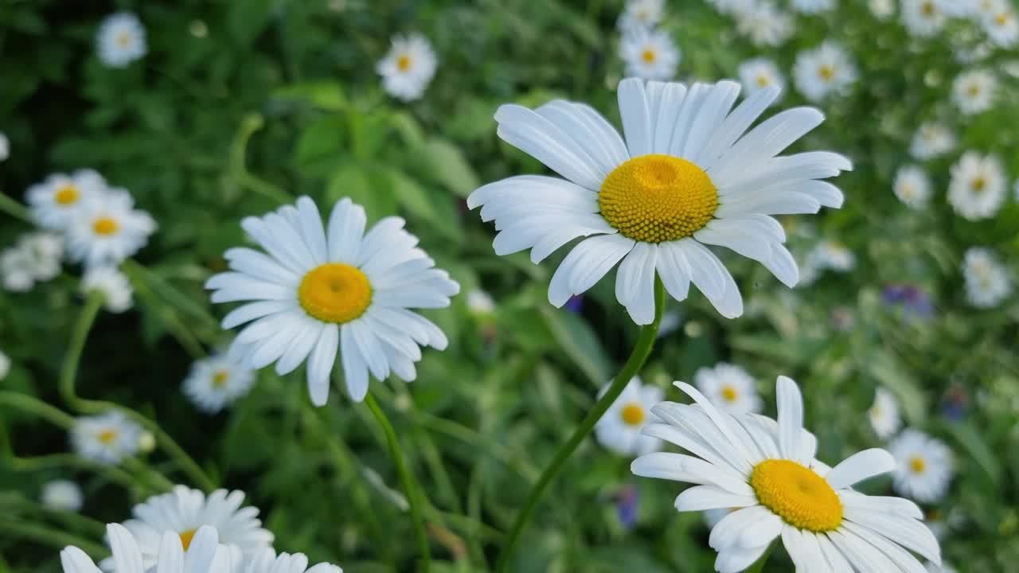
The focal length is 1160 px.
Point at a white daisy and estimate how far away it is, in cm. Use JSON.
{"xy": [657, 189], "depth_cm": 15.3}
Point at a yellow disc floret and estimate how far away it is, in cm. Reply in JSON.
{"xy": [657, 198], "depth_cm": 15.2}
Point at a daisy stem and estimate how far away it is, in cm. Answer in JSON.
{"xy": [589, 421], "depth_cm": 15.2}
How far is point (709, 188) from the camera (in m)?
0.16
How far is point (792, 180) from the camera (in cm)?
15.2
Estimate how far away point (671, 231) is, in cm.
15.2
